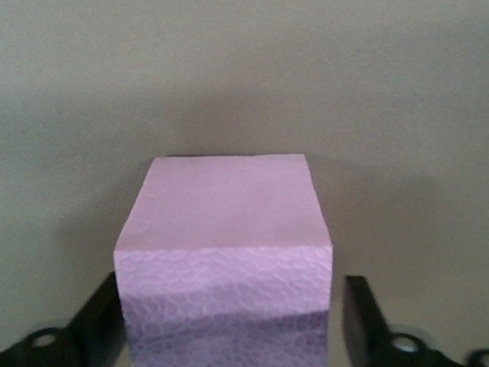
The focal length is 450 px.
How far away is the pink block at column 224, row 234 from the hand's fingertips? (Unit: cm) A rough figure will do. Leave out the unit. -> 6
